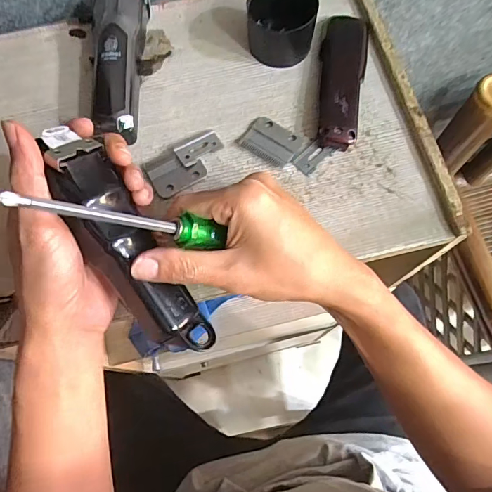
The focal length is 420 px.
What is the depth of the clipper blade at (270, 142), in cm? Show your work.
Opposite edges: (247, 127), (297, 156)
True size ≈ 5.0 cm
Size in the image = sqrt((297 - 247)^2 + (156 - 127)^2) = 58 px
Depth = focal length * true size / size in the image = 420 * 5.0 / 58 = 36.2 cm
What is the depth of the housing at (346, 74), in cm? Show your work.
Opposite edges: (347, 16), (335, 149)
True size ≈ 12.3 cm
Size in the image = sqrt((347 - 335)^2 + (149 - 16)^2) = 134 px
Depth = focal length * true size / size in the image = 420 * 12.3 / 134 = 38.6 cm
